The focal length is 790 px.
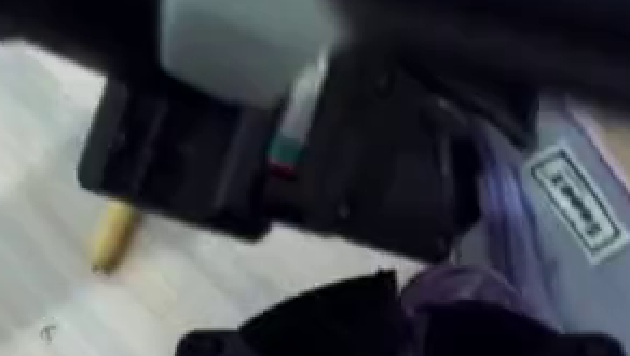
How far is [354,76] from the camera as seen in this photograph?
0.523ft

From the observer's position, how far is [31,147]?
365 millimetres

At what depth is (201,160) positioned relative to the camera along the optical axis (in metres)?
0.154

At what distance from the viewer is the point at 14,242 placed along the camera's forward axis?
0.364 metres

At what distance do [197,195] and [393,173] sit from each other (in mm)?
51

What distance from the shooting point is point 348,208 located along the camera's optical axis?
0.176 metres

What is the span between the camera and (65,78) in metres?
0.364

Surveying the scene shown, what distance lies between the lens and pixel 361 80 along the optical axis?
16.2 centimetres

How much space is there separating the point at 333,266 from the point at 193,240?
2.45 inches

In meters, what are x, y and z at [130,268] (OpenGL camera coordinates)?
(-0.079, -0.040, -0.348)

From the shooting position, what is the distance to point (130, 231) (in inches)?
13.78

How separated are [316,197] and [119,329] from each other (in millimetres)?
218

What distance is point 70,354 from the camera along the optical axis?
1.156 ft

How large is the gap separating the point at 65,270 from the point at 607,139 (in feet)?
0.774

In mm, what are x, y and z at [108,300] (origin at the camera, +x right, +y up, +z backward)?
(-88, -54, -350)

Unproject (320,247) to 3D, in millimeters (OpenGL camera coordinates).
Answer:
(3, -29, -327)
